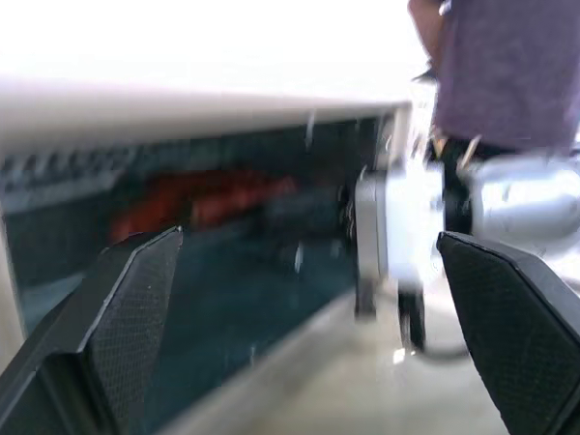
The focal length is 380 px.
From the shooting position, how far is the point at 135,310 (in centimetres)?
7.1

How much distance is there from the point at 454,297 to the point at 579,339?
1.38 inches

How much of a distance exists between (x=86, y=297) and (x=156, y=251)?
2.1 centimetres

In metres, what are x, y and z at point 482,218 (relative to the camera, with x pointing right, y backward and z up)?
(0.102, -0.203, -0.001)

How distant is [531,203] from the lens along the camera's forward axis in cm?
20.8

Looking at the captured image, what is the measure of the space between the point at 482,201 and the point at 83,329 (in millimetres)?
200

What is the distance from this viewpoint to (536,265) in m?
0.076

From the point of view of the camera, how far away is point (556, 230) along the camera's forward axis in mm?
211

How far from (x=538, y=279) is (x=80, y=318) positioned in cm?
8.1

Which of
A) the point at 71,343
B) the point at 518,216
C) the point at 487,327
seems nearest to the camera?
the point at 71,343

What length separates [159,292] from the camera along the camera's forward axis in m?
0.084

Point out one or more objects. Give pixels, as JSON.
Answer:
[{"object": "person", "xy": [515, 62]}, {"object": "sausages", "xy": [201, 196]}]

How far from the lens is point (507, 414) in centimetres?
7.2

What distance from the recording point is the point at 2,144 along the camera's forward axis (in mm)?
89

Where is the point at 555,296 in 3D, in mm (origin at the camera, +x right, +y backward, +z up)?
(47, -67, -14)

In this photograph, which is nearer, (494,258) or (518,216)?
(494,258)

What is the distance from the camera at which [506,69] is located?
3.041ft
